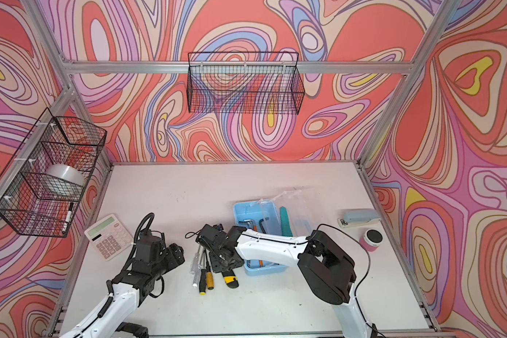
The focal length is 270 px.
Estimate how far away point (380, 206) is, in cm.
114.1
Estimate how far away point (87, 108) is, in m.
1.05
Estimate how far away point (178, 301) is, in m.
0.85
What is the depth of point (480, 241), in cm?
69.5
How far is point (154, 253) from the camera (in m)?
0.69
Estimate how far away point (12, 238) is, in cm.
71.4
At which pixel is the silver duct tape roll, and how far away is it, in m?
(60, 181), 0.707 m
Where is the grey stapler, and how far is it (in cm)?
(352, 216), 98.6 cm
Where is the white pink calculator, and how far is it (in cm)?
(110, 238), 95.8 cm
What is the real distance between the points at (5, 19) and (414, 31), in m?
1.19
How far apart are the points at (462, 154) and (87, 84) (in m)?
1.23
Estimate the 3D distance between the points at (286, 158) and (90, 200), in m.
0.89
